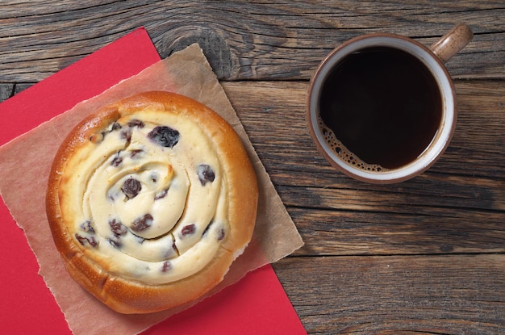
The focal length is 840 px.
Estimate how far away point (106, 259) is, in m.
0.461
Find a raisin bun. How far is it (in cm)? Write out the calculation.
Position in the image: (151, 202)
Edges: (110, 307), (189, 98)
Span in pixels = √((189 − 110)² + (307 − 98)²) = 223 px
True span ≈ 12.3 cm
Distance from the camera = focal length × true span / span in pixels = 840 × 12.3 / 223 = 46.3 cm
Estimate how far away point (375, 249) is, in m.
0.502
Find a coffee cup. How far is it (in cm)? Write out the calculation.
Position in the image: (384, 105)
Edges: (326, 158), (468, 27)
Span in pixels = √((468 − 326)² + (158 − 27)²) = 193 px
True span ≈ 10.7 cm
Distance from the camera = focal length × true span / span in pixels = 840 × 10.7 / 193 = 46.6 cm
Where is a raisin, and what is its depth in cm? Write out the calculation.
Position in the image: (164, 136)
Edges: (148, 134), (179, 138)
Span in pixels = √((179 − 148)² + (138 − 134)²) = 31 px
True span ≈ 1.8 cm
Distance from the camera = focal length × true span / span in pixels = 840 × 1.8 / 31 = 48.8 cm
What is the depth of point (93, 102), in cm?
49.6
